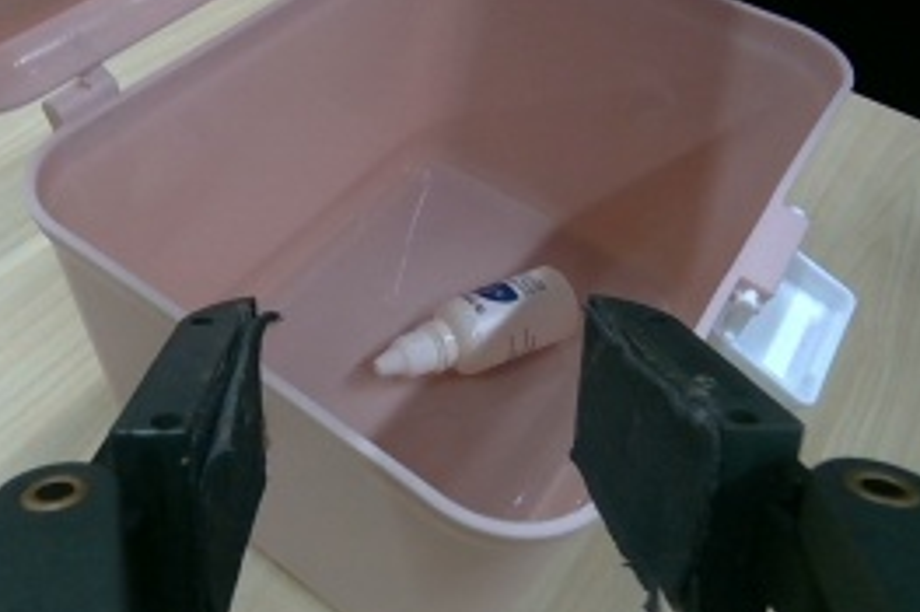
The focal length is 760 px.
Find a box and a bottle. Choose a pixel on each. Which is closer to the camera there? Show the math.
Box: pixel (505, 106), depth ≈ 33.2 cm
Bottle: pixel (508, 316), depth ≈ 29.5 cm
Comparison: 29.5 < 33.2
Answer: bottle
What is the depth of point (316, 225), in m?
0.34
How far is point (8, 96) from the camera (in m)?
0.19
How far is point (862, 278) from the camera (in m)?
0.37
